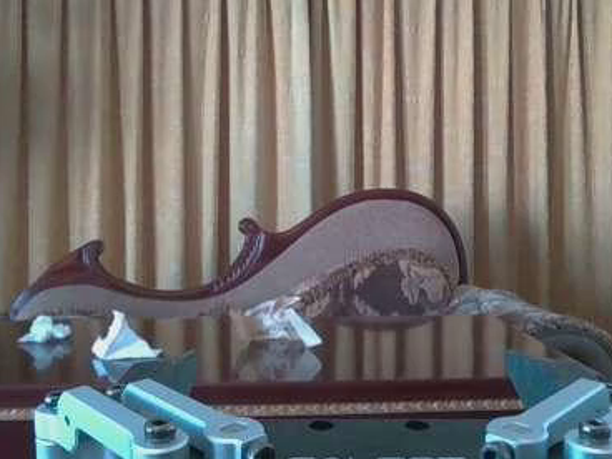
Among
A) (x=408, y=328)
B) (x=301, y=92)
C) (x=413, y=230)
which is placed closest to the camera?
(x=408, y=328)

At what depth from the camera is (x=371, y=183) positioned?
299.0cm

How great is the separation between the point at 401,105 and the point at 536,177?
0.71 m

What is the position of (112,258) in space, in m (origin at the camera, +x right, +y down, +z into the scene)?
(-0.859, 0.127, 2.915)

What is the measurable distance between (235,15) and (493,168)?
1374mm

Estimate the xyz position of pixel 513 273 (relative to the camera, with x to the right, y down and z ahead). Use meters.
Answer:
(0.976, 0.206, 3.039)

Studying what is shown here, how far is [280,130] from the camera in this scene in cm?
292.9

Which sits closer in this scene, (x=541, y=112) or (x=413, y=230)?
(x=413, y=230)

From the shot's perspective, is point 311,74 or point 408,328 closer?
point 408,328

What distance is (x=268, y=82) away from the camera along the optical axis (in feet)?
9.66

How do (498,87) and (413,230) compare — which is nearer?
(413,230)

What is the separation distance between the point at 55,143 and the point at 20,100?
9.53 inches

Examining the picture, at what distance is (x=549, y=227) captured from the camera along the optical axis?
3.00 m

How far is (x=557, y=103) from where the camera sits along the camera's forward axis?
3.04 metres

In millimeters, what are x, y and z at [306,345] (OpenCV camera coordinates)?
(2, 169, 960)

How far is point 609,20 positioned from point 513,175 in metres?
0.86

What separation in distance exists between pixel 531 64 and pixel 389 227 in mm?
1232

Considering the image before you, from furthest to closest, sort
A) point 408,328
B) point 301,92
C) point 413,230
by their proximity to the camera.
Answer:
point 301,92 > point 413,230 > point 408,328

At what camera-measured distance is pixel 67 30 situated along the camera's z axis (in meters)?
2.89

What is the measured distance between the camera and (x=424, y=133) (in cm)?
299.0

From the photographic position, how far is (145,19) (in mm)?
2903

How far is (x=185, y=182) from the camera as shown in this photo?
293.5cm

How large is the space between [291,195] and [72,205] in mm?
986
